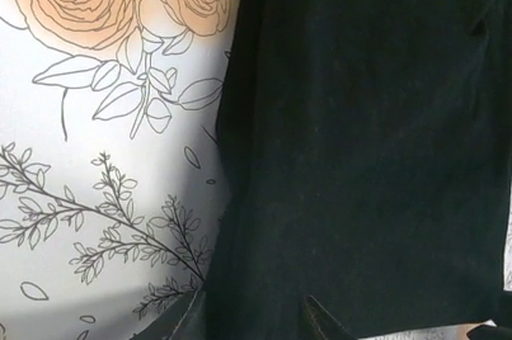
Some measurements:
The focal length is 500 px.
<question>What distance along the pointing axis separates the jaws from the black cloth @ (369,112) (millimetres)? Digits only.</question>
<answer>99</answer>
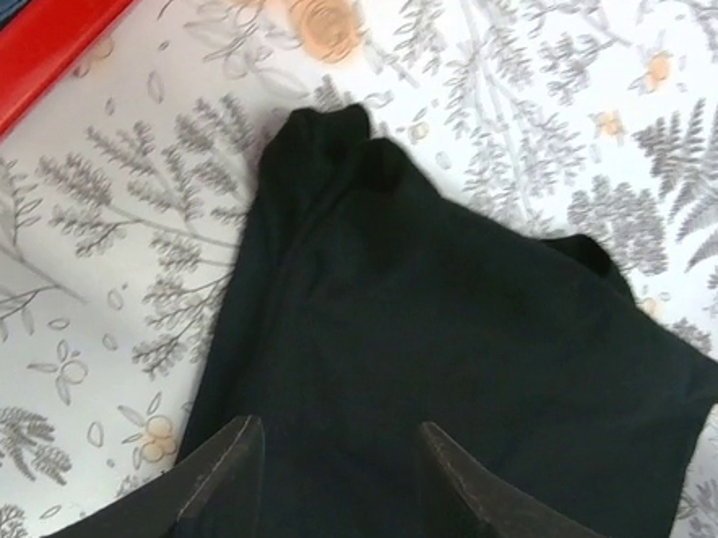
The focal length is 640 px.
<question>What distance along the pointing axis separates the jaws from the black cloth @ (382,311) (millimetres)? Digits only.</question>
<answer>99</answer>
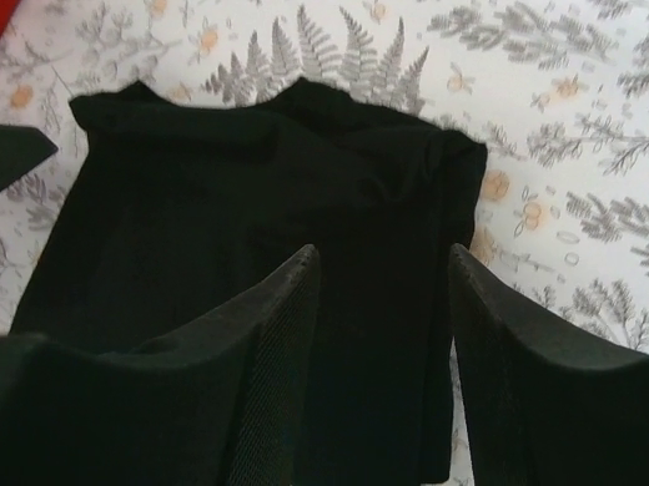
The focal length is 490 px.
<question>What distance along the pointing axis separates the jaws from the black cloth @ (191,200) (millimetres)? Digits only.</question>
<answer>101</answer>
